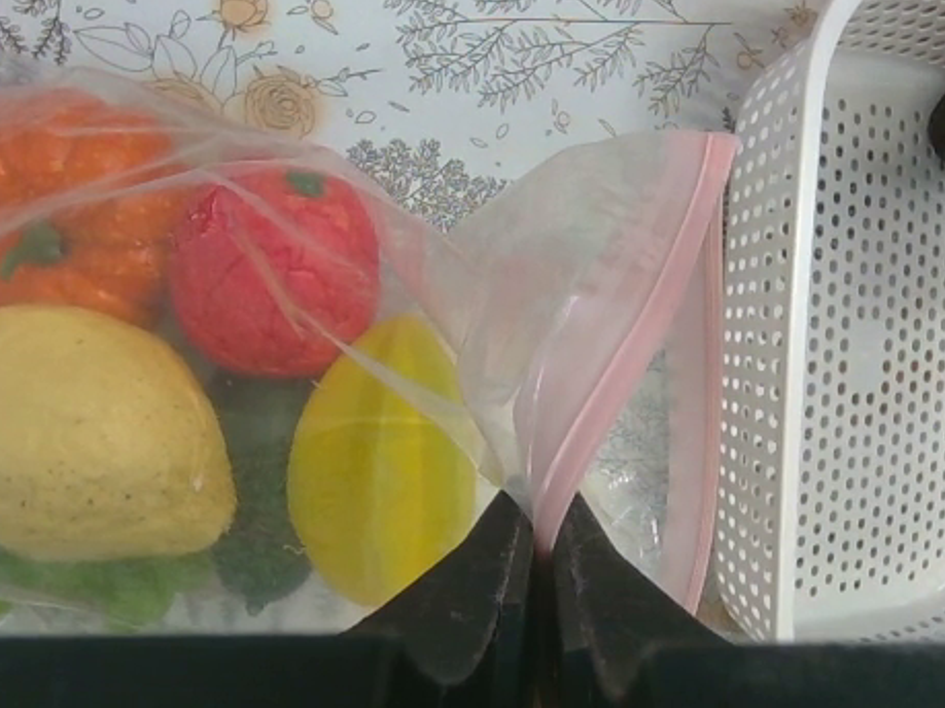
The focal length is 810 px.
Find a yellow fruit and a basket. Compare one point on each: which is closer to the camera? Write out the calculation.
Yellow fruit: at (60, 427), depth ~ 21.7 cm
Basket: at (939, 390), depth ~ 47.1 cm
Comparison: 21.7 < 47.1
Closer: yellow fruit
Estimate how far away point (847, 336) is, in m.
0.436
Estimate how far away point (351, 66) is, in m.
0.325
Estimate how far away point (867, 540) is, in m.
0.459
